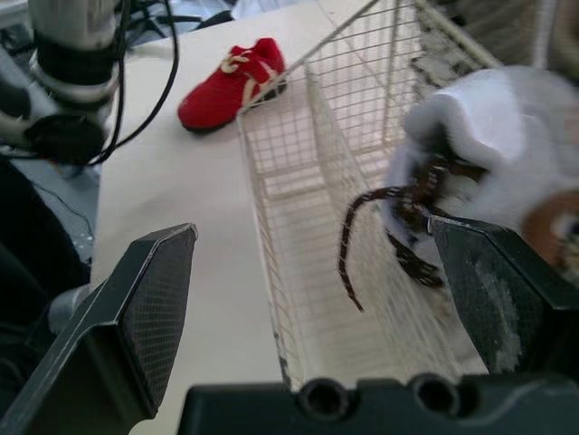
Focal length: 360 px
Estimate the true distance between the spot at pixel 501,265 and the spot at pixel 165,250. 7 centimetres
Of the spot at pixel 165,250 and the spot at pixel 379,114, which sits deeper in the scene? The spot at pixel 379,114
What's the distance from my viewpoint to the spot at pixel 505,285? 7 centimetres
